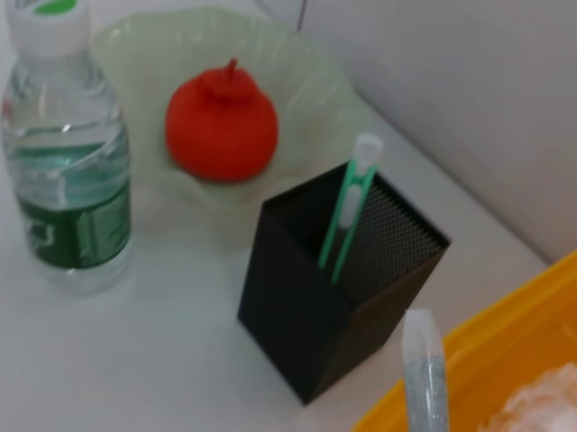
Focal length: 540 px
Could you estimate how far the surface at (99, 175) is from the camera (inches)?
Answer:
10.8 inches
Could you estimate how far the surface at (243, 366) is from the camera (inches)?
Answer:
12.9 inches
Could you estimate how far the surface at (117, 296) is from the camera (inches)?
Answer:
13.5 inches
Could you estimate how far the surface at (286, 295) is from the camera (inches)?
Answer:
11.2 inches
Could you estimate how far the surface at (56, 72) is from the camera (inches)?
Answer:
9.4 inches
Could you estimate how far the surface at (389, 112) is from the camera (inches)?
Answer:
20.0 inches
